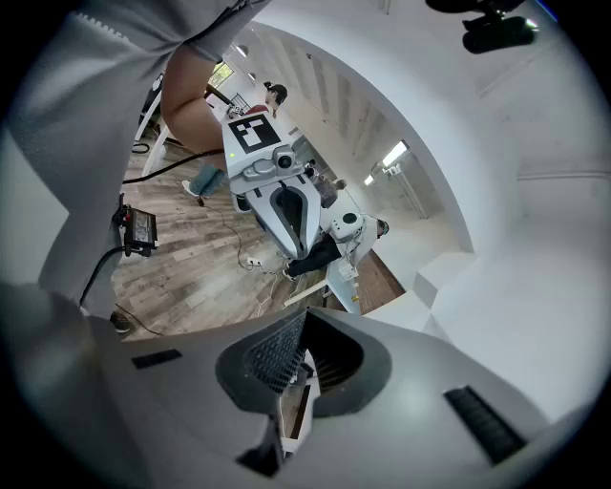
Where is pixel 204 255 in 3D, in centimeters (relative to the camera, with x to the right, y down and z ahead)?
(-100.1, 13.7, 123.9)

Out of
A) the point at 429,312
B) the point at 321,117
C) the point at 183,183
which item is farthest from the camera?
the point at 321,117

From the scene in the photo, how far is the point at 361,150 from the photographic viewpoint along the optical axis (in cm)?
458.2

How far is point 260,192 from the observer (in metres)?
0.17

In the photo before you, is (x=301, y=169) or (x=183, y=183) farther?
(x=183, y=183)

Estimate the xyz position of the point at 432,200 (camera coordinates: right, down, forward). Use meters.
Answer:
(2.509, -0.825, 2.277)

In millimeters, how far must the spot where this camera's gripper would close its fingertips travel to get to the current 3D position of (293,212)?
133

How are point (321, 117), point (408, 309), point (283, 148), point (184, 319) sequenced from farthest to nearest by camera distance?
point (321, 117) > point (408, 309) > point (184, 319) > point (283, 148)

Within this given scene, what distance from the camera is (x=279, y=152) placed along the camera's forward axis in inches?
6.28

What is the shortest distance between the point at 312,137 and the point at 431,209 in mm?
5074

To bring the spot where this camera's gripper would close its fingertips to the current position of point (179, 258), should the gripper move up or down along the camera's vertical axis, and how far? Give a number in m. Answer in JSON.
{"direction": "down", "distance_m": 0.091}

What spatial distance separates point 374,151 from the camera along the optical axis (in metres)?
3.80

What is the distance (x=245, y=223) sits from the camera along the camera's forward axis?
7.001 ft

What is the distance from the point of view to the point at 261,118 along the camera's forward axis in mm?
160

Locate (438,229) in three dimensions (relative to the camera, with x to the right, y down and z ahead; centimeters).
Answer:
(211.2, -18.9, 183.7)

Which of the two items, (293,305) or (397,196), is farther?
(397,196)

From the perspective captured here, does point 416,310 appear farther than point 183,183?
No

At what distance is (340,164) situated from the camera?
17.742ft

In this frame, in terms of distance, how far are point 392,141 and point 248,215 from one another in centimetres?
360.9

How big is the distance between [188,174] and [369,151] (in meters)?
4.92

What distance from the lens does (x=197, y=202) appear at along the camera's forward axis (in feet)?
4.83

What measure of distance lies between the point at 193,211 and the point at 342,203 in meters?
5.33

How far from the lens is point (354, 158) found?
17.010ft

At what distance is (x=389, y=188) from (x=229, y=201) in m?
4.31

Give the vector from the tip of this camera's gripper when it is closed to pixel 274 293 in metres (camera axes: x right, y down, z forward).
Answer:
(-0.409, 0.615, 1.654)

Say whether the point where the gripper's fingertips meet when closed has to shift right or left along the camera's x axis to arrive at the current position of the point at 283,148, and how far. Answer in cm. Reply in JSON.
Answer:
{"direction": "left", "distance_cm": 2.3}

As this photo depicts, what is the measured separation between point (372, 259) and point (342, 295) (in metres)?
1.62
